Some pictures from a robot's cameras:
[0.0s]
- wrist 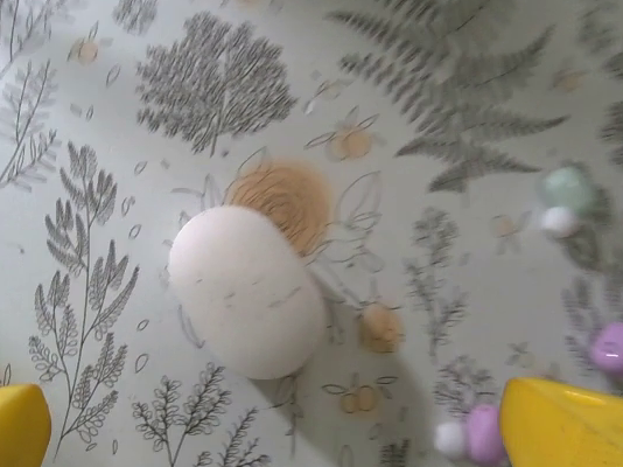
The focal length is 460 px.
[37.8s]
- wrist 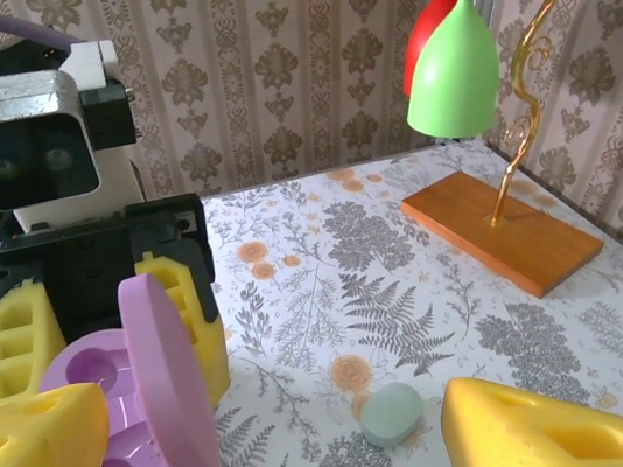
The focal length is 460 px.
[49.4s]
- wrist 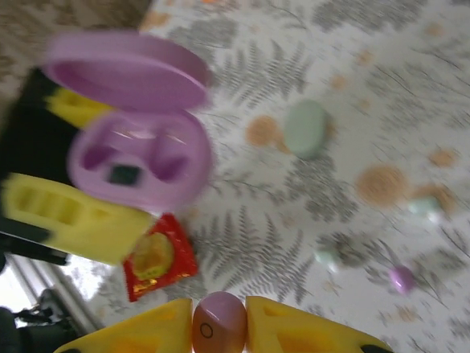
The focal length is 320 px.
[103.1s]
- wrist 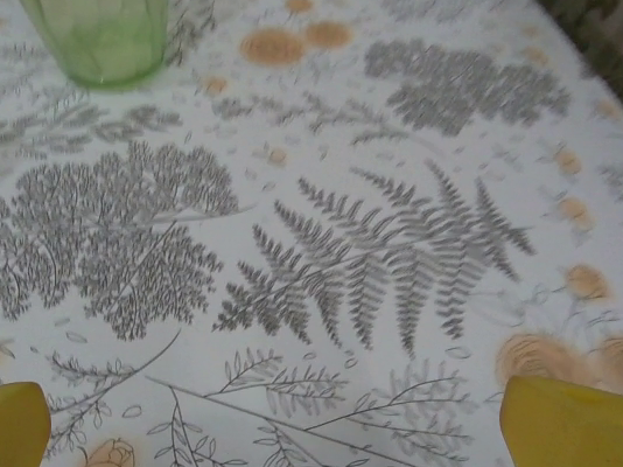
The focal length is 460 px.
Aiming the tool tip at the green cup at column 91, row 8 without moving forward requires 3.3 in left and 3.0 in up.
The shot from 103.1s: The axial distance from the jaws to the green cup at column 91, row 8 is 6.6 in.
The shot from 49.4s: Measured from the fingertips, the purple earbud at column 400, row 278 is 8.5 in away.
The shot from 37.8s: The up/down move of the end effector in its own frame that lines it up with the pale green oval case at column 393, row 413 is 9.3 in down.
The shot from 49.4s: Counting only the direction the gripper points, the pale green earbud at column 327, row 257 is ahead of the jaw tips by 6.4 in.
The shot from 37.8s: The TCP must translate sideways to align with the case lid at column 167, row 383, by 1.0 in left.
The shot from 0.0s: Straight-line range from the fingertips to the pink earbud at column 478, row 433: 4.0 in.
